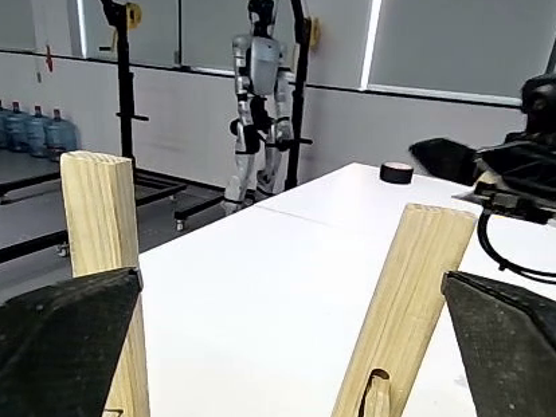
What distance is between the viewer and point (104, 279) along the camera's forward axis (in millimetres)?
87

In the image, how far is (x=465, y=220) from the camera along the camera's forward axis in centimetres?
13.4

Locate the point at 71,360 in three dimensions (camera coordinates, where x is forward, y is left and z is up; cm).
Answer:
(7.0, 3.5, -2.6)

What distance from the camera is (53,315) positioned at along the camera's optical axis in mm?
67

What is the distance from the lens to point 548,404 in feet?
0.182

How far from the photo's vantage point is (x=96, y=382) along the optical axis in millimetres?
77

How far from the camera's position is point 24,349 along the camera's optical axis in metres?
0.060

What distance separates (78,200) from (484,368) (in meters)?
0.160

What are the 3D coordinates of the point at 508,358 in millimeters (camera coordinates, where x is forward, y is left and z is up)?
(66, -40, -26)

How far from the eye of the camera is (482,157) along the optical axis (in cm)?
29.7

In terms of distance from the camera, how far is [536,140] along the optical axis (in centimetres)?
29.2

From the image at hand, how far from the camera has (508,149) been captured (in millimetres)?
293

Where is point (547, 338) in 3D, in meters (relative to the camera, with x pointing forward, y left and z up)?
(0.058, -0.041, -0.020)
